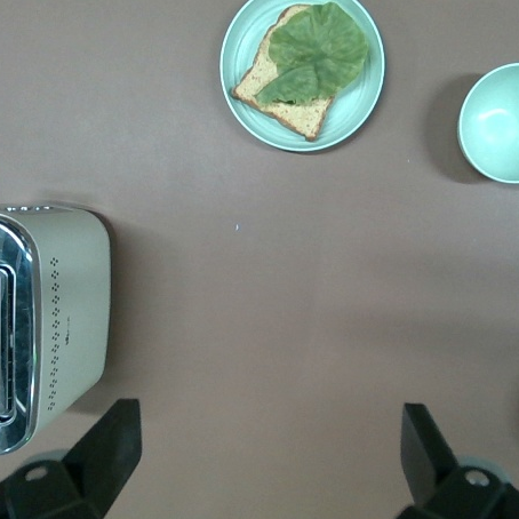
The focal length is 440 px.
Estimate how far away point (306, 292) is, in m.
0.59
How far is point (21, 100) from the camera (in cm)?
57.0
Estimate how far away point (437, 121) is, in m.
0.56
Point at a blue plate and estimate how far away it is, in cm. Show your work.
Position in the image: (353, 105)
Edges: (242, 125), (361, 6)
Apparent size = √((361 - 242)² + (125 - 6)²) = 168 px
Physical size ≈ 20.2 cm
Distance from the camera = focal length · physical size / apparent size = 440 · 20.2 / 168 = 52.9 cm
